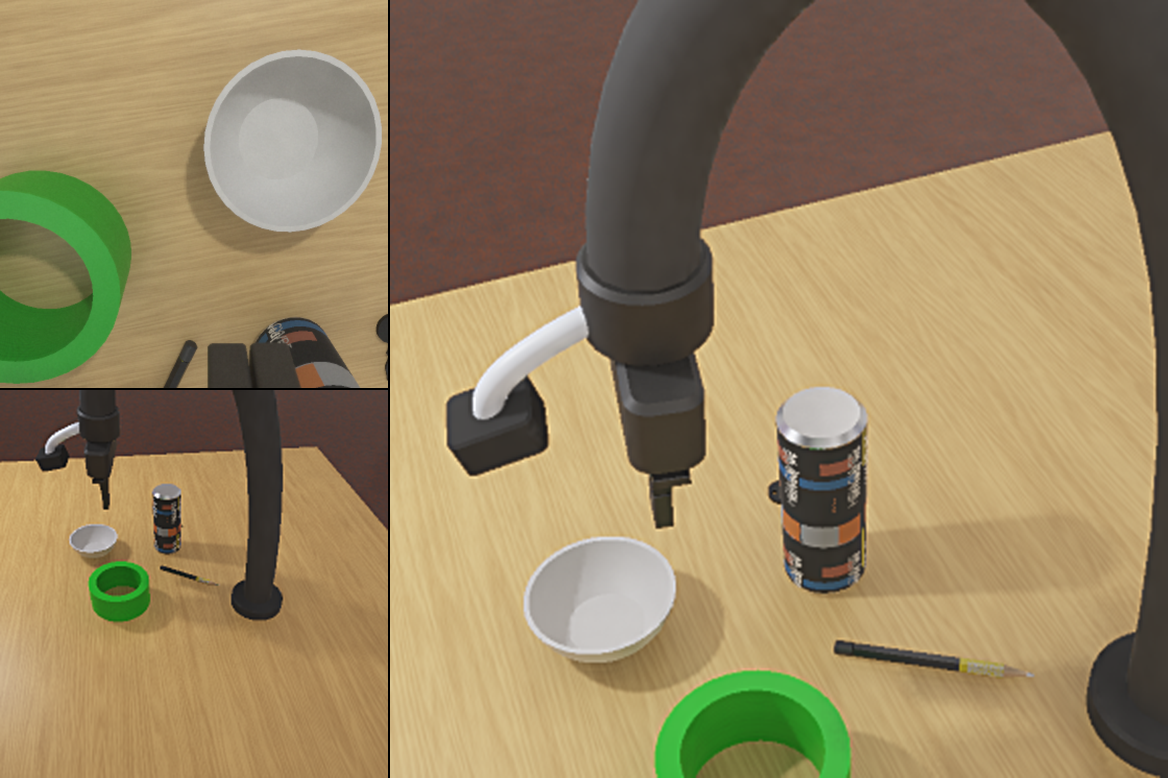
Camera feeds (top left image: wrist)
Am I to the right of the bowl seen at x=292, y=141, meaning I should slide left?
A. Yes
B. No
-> B.
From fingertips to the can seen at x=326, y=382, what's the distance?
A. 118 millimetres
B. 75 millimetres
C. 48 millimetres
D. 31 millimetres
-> A.
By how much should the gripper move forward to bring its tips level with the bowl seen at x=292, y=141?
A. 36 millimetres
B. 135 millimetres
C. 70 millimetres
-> B.
